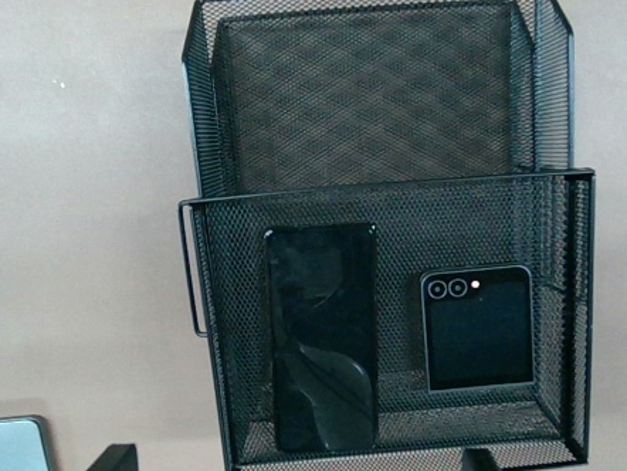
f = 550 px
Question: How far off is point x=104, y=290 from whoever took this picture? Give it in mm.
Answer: Roughly 500 millimeters.

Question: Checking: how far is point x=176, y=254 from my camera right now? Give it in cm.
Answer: Estimated at 49.3 centimeters.

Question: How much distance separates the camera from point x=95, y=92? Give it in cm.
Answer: The depth is 47.4 centimeters.

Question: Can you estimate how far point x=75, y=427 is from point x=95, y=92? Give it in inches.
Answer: Just about 12.2 inches.

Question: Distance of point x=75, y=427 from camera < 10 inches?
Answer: No.

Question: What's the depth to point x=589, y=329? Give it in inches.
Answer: 13.7 inches, roughly.

